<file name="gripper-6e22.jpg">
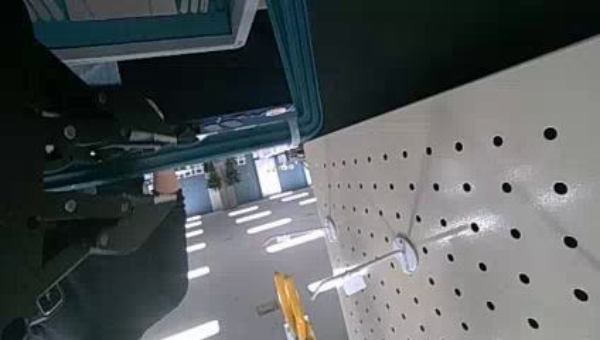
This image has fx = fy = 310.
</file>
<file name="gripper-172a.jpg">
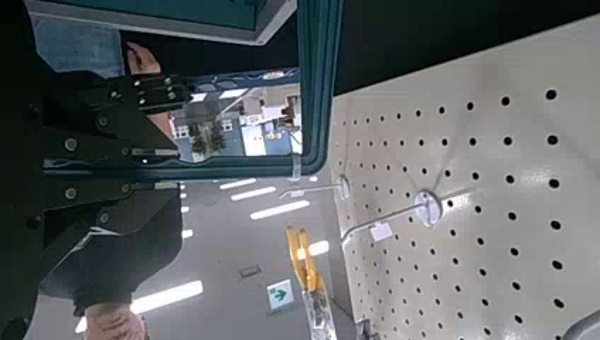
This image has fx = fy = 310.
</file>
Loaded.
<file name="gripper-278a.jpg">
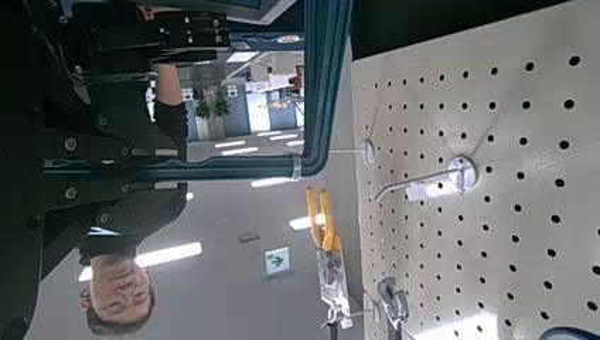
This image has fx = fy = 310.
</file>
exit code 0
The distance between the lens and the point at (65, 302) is 3.10 meters.
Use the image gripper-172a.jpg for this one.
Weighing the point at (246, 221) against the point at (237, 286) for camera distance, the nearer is the point at (237, 286).
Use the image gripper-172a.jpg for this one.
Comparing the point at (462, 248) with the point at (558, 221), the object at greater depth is the point at (462, 248).
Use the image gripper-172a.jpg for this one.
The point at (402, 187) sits 0.34 meters from the camera.
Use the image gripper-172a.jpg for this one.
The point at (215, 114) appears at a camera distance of 5.82 meters.
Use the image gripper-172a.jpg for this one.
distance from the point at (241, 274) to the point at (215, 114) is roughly 3.26 meters
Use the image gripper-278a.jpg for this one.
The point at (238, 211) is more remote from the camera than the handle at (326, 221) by 3.78 meters.
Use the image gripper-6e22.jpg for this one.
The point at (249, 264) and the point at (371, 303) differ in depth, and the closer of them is the point at (371, 303).
